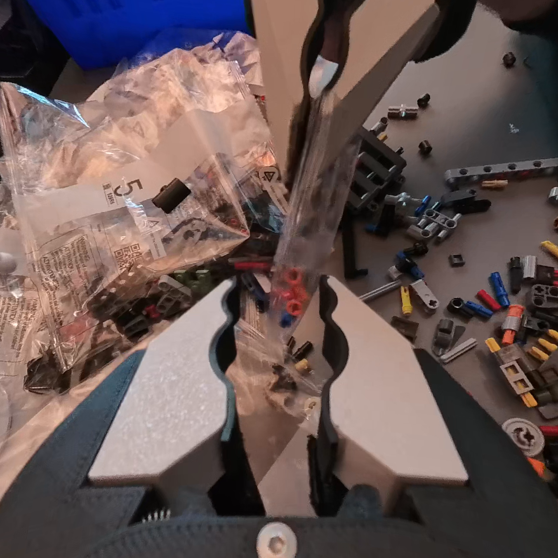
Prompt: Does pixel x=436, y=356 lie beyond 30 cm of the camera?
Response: No.

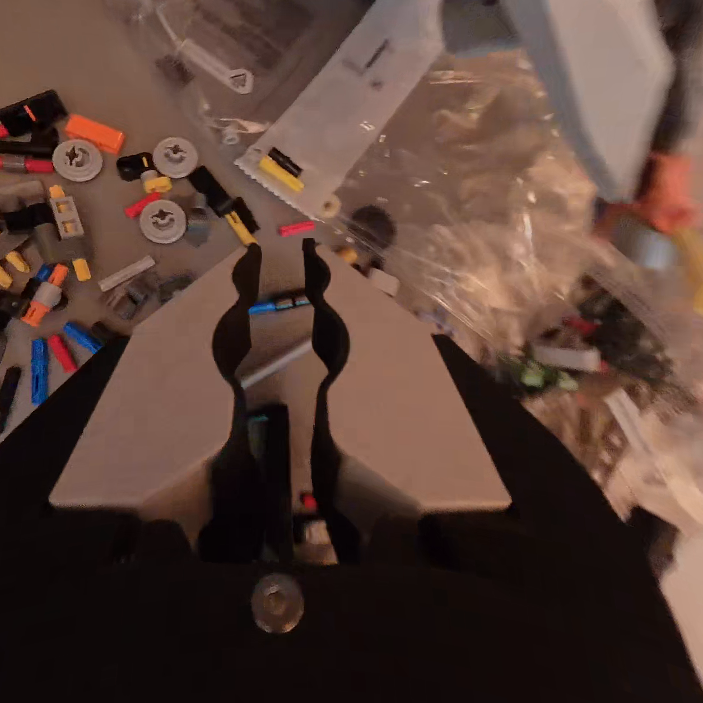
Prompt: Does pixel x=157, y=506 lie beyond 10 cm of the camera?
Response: No.

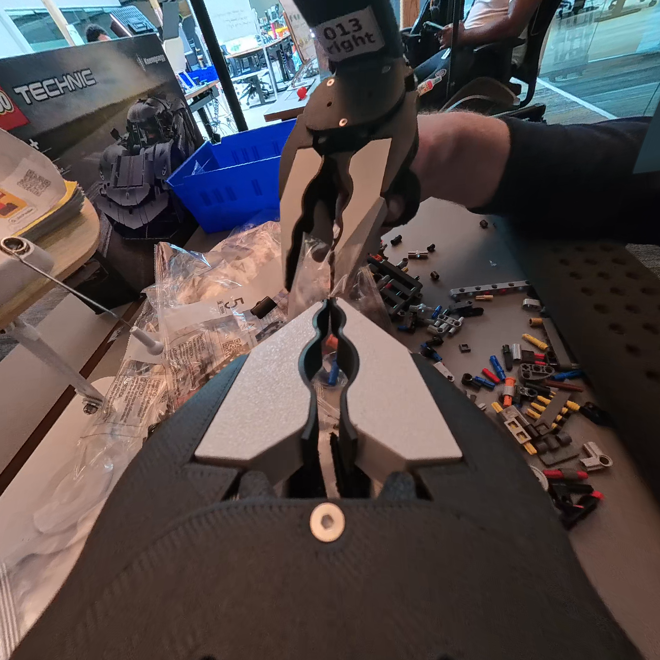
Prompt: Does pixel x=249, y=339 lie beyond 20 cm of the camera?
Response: Yes.

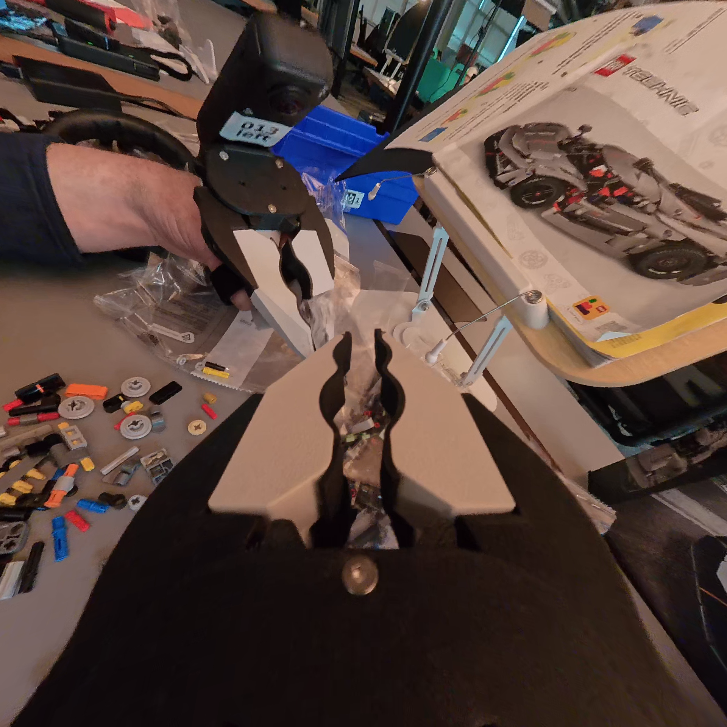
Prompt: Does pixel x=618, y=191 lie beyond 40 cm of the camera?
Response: No.

